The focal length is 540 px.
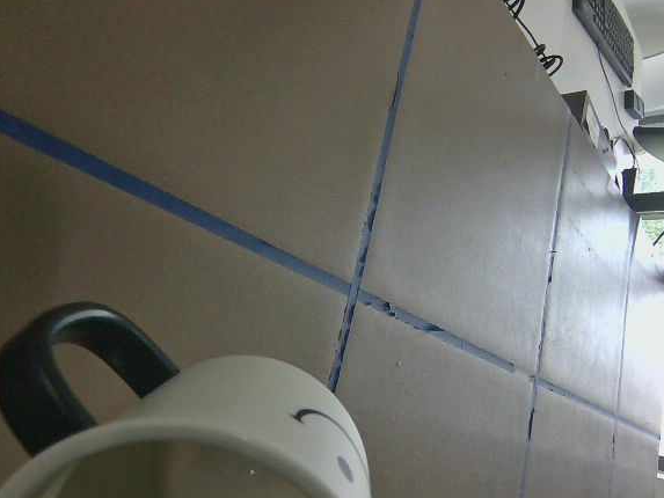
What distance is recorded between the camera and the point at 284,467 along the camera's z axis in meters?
0.118

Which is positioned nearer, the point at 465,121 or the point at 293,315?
the point at 293,315

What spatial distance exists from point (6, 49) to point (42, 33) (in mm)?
19

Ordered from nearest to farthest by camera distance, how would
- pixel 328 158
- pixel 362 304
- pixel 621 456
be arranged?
pixel 328 158, pixel 362 304, pixel 621 456

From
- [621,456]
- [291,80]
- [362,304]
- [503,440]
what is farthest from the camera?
[621,456]

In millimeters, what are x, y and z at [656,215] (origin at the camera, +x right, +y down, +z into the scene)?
(693, -71, 1149)

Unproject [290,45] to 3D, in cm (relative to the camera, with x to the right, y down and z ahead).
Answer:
(-2.9, -14.0, 37.1)

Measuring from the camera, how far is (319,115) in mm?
393

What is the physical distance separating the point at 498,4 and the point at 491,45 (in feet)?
0.185

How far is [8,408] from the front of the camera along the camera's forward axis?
0.385 feet

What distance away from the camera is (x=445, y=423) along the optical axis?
52.6 centimetres

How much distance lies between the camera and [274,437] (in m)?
0.121

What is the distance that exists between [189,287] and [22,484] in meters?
0.207

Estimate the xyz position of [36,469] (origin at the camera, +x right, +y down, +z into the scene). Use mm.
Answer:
(-59, 44, 107)

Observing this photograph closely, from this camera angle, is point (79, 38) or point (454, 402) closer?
point (79, 38)

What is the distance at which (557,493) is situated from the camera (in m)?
0.753

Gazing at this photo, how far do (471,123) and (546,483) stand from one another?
19.55 inches

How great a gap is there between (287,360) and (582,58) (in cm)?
109.9

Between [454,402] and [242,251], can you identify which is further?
[454,402]

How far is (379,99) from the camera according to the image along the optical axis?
1.466 feet

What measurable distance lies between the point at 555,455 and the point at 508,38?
0.555 meters

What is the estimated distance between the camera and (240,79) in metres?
0.339

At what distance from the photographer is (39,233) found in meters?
0.252
